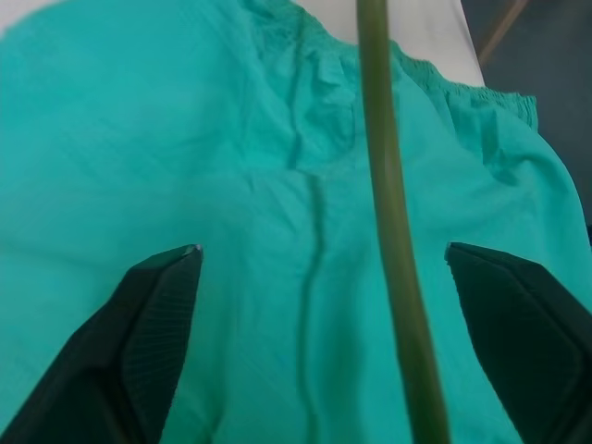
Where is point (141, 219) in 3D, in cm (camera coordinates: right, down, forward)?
(-6.6, -0.2, 15.5)

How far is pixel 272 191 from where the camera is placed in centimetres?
16.9

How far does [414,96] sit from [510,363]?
14.2 cm

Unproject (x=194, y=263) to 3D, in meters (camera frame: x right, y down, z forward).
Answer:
(-0.027, 0.011, 0.099)

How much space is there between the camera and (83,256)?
0.470 feet

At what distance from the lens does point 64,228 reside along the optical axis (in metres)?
0.15

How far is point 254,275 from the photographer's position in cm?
14.4

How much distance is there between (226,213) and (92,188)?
2.35 inches

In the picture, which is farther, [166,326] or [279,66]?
[279,66]

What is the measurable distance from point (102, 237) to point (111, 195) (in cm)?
2.0

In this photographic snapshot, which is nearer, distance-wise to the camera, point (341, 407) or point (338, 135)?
point (341, 407)

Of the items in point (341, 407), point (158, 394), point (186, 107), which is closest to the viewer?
point (158, 394)

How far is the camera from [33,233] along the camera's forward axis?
0.14 metres

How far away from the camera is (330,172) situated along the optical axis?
17.0 cm

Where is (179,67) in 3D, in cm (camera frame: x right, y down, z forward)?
(-6.4, -8.6, 19.8)

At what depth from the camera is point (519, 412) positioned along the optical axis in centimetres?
7.2

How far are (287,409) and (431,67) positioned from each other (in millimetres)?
225

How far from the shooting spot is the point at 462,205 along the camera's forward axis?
6.65 inches

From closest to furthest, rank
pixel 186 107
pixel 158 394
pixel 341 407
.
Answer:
1. pixel 158 394
2. pixel 341 407
3. pixel 186 107

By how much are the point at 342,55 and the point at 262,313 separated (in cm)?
17.4

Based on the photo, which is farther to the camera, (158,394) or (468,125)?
(468,125)

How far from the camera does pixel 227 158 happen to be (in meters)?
0.18
